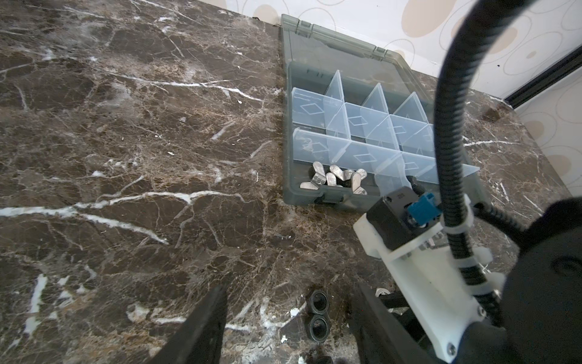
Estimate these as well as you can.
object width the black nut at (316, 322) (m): 0.024
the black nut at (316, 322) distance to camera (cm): 20.2
